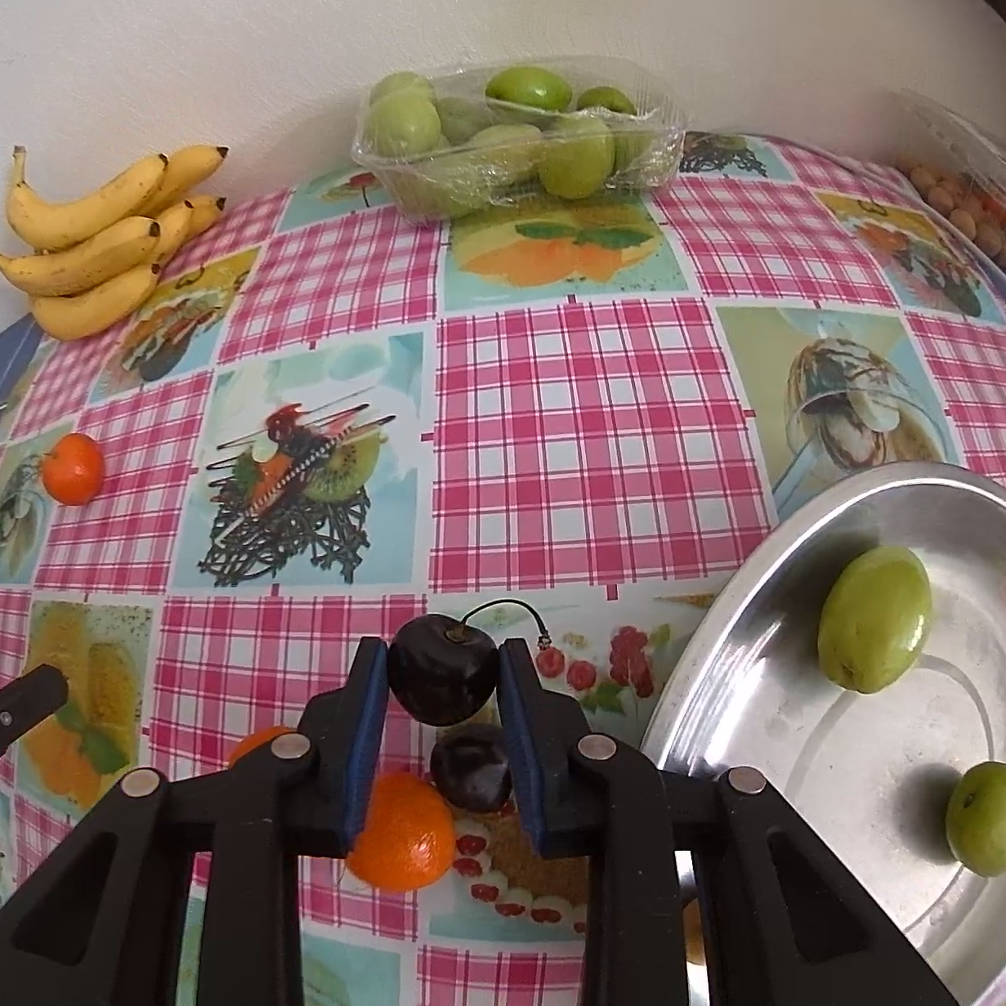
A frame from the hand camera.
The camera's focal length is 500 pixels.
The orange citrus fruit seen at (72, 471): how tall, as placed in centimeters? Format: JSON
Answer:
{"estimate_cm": 3.3}
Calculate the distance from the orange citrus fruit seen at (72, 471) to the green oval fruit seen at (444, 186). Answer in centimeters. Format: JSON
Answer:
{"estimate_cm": 24.5}
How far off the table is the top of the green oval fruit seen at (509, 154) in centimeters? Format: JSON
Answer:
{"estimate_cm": 4.9}
